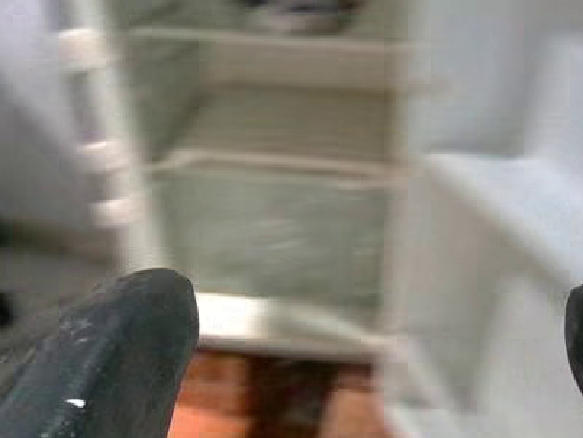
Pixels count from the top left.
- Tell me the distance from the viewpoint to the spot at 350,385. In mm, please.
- Close to 824 millimeters.
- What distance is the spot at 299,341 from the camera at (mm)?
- Estimated at 836 millimeters.
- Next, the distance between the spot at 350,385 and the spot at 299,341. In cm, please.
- They're about 9.6 centimeters apart.
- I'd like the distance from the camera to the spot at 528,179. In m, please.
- 0.452 meters, roughly.
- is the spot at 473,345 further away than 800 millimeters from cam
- No.
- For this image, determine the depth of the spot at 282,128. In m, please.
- The spot at 282,128 sits about 0.850 meters away.
